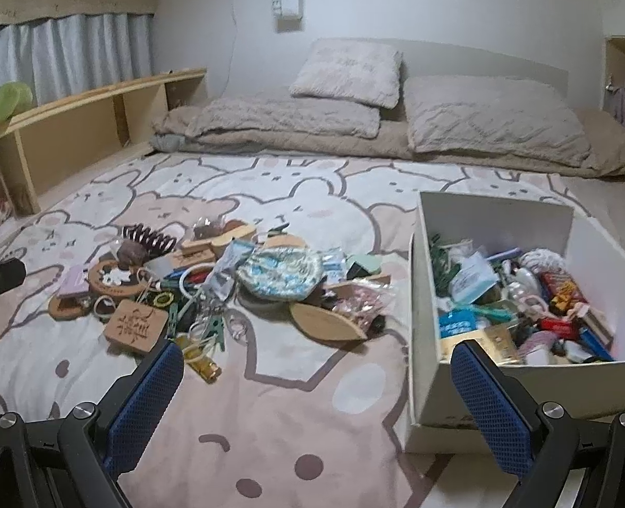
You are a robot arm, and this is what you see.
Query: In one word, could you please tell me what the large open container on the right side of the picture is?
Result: Box
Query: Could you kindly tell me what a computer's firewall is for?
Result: Blocking unwanted network traffic
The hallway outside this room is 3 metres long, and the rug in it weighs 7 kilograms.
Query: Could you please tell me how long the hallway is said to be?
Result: The hallway is said to be 3 metres long.
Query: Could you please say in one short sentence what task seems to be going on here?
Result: A robot or hand-held gripper seems to be sorting small items between a pile on the bed and a box.
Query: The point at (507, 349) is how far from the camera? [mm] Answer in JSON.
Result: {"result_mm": 199}
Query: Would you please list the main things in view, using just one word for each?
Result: Bed, pillows, box, trinkets, curtain, shelf, gripper
